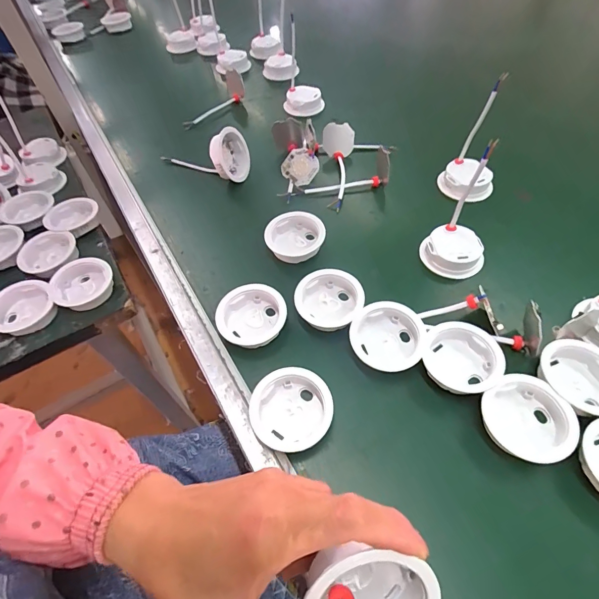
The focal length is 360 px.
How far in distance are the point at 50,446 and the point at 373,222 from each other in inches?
17.48

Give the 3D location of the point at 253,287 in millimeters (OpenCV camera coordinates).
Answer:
(-50, -14, 399)

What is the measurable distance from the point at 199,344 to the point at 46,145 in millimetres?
511

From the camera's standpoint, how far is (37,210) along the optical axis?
55.5cm

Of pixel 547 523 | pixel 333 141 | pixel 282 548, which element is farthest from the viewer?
pixel 333 141

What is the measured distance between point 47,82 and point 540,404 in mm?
865

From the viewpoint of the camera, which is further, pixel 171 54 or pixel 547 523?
pixel 171 54

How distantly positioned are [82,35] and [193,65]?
24.4 centimetres

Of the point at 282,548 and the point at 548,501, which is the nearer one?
the point at 282,548

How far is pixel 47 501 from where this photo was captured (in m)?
0.21

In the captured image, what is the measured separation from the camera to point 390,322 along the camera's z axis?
38.4cm

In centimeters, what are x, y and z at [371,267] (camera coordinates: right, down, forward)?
(11.7, -5.1, 58.9)

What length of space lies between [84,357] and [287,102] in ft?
3.21

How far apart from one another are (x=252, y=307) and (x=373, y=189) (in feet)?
0.86

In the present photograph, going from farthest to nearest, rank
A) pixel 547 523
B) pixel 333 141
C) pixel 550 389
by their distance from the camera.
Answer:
pixel 333 141, pixel 550 389, pixel 547 523

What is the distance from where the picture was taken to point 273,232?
0.46 m

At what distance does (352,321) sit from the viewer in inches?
14.62

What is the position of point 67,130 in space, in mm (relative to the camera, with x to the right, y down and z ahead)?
(-451, -329, 711)

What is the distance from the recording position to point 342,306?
39.8cm

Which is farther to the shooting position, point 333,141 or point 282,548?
point 333,141

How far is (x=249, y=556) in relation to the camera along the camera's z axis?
0.18m

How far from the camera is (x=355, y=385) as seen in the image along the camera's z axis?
1.180 ft

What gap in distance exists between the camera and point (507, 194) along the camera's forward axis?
50.8cm
